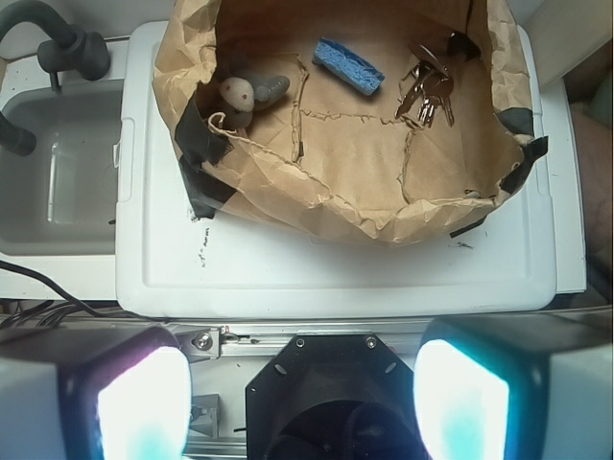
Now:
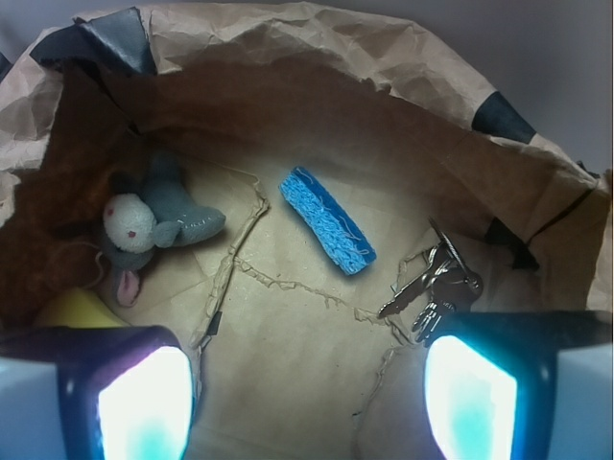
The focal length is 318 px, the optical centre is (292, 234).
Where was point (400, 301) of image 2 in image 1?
[406, 104]
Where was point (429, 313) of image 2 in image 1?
[425, 106]
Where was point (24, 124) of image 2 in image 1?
[203, 23]
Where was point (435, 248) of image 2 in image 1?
[417, 67]
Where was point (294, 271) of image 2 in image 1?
[336, 107]
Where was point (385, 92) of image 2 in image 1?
out of view
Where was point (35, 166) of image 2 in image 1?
[214, 43]
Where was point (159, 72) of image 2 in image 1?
out of view
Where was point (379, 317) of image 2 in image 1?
[396, 118]
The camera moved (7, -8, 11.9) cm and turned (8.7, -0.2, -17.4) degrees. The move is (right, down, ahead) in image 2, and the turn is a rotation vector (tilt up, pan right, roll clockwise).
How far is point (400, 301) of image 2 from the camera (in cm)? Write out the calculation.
Match in image 1: (406, 104)
Lens distortion: small
Without the rotation = (406, 104) rotated by (-8.7, 0.2, 17.4) degrees = (428, 194)
Parallax in y = 194 - 301 = -107 px
Pixels from centre = 194 - 234 = -40 px
Depth = (focal length * move down - pixels from centre * move ahead) / parallax = (318 * (-8) - (-40) * 11.9) / (-107) = (-2544 - (-476)) / (-107) = -2068 / (-107) = 19.3 cm
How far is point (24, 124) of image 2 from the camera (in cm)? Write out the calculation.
Match in image 1: (203, 23)
Lens distortion: too large to triangulate
Estimated depth: about 9.4 cm
